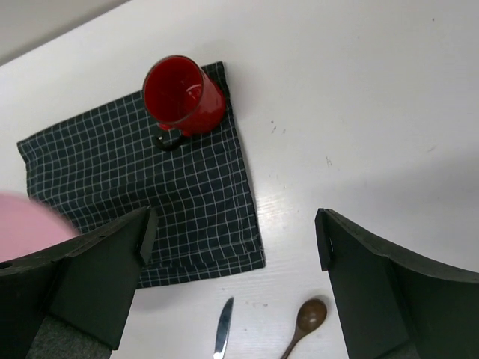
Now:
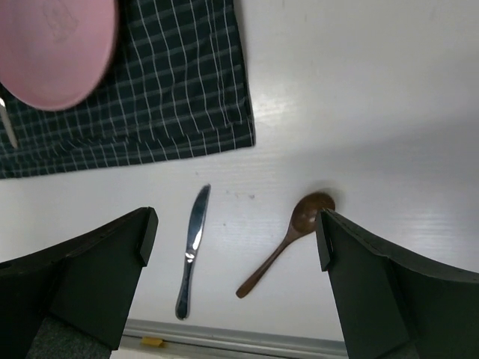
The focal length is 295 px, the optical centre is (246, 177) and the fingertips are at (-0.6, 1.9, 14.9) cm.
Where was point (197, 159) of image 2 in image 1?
[224, 278]
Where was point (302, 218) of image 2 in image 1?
[305, 320]
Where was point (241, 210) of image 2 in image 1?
[258, 316]
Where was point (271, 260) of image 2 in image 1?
[285, 357]
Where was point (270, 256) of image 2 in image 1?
[283, 354]
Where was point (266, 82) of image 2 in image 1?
[270, 224]
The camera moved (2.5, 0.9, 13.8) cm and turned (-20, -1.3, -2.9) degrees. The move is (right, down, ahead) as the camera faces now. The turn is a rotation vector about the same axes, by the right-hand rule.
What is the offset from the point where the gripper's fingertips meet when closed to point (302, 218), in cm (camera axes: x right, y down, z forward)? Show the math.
Match in image 1: (305, 320)
Lens distortion: small
Without the rotation = (305, 320) rotated by (20, 1.3, 2.9) degrees = (302, 210)
Disparity in y = 210 - 218 = -8 px, too small to triangulate
Depth by eye: about 26.6 cm
Right of the camera = (x - centre x) * depth / focal length = (302 - 246) * 26.6 / 295 = 5.0 cm
Down from the camera = (y - centre y) * depth / focal length = (218 - 177) * 26.6 / 295 = 3.7 cm
Offset = (right, down, depth) - fingertips = (5.0, 3.7, 26.6) - (-0.6, 1.9, 14.9) = (5.6, 1.8, 11.7) cm
Would closing now pinch that exact spot? no
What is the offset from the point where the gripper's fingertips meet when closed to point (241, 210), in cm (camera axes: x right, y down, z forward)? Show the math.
Match in image 1: (258, 316)
Lens distortion: small
Without the rotation = (258, 316) rotated by (20, 1.3, 2.9) degrees = (259, 205)
Disparity in x = 259 - 241 = 18 px
Pixels from centre = 259 - 246 = 13 px
Depth = (focal length * move right - pixels from centre * move ahead) / disparity = (295 * 2.5 - 13 * 13.8) / 18 = (737.5 - 179.4) / 18 = 558.1 / 18 = 31.0 cm
Right of the camera = (x - centre x) * depth / focal length = (241 - 246) * 31.0 / 295 = -0.5 cm
Down from the camera = (y - centre y) * depth / focal length = (210 - 177) * 31.0 / 295 = 3.5 cm
Offset = (right, down, depth) - fingertips = (-0.5, 3.5, 31.0) - (-0.6, 1.9, 14.9) = (0.1, 1.6, 16.1) cm
Would closing now pinch that exact spot? no
